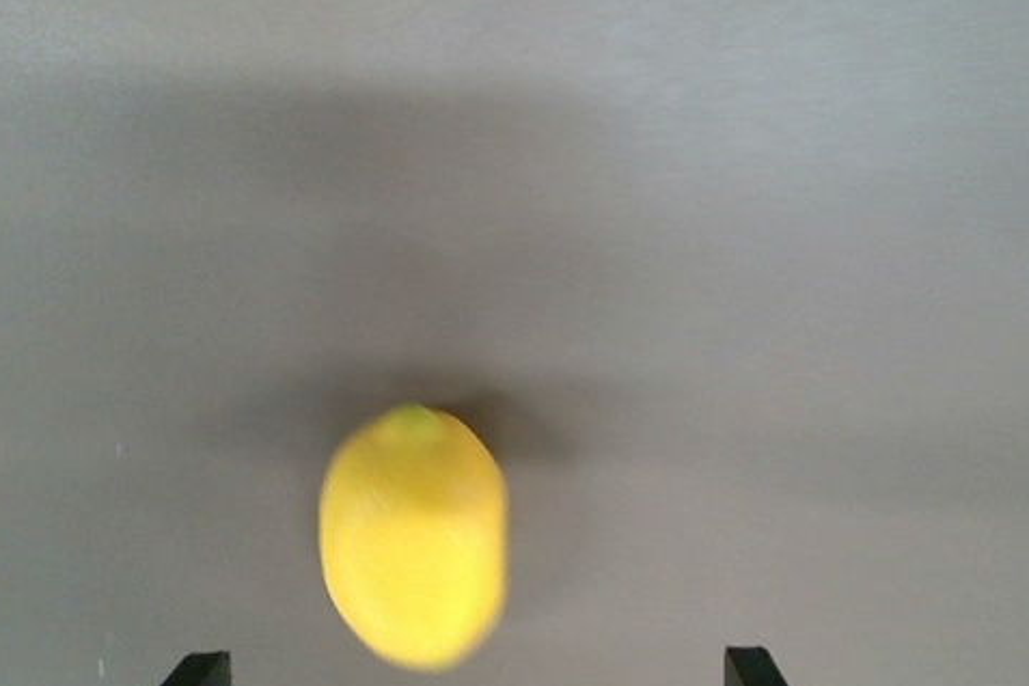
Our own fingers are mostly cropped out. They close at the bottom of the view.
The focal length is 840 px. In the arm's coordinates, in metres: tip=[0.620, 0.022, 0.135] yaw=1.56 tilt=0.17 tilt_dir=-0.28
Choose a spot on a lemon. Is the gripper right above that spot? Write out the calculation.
Lemon: at (413, 538)
Where the gripper would land: (517, 417)
Gap right in the picture ~ -0.028 m
Gap up in the picture ~ -0.017 m
Picture right, in the arm's axes = (cos(yaw), sin(yaw)) = (cos(1.56), sin(1.56)) = (0.011, 1.000)
Picture up, in the arm's axes = (-sin(yaw), cos(yaw)) = (-1.000, 0.011)
Move = gap right * picture right + gap up * picture up = -0.028 * (0.011, 1.000) + (-0.017) * (-1.000, 0.011) = (0.017, -0.028) m
Goal = tip + move = (0.620, 0.022) + (0.017, -0.028) = (0.637, -0.006) m
Distance to move = sqrt(0.017**2 + (-0.028)**2) = 0.033 m
Lined up (within 0.02 m)? 0.033 >= 0.02, so no
